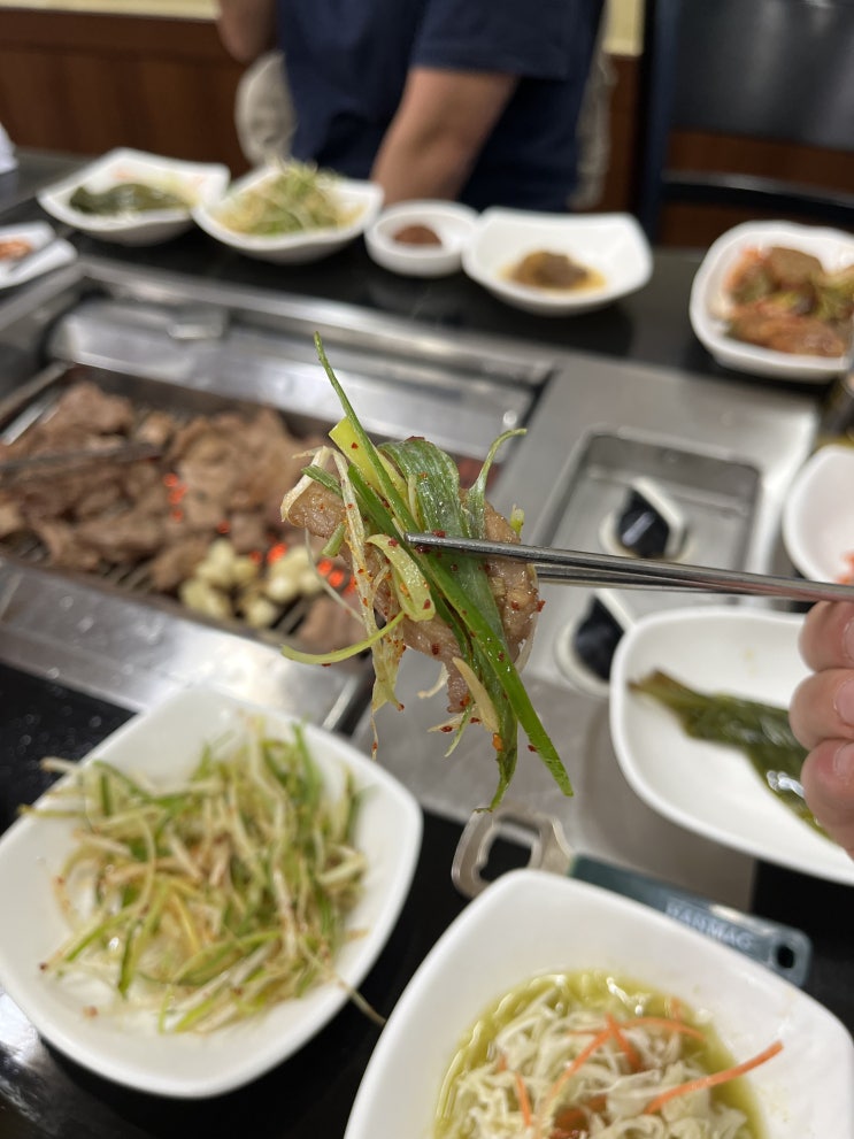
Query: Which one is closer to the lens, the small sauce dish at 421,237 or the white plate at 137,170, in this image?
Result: small sauce dish
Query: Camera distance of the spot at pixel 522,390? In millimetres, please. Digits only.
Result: 723
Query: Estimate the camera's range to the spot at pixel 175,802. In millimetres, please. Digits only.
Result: 499
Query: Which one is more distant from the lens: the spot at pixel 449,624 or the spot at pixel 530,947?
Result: spot at pixel 530,947
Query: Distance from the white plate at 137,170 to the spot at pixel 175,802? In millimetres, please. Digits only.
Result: 628
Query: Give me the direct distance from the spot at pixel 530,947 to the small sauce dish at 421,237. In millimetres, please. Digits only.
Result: 528
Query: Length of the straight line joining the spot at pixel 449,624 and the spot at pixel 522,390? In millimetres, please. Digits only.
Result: 377
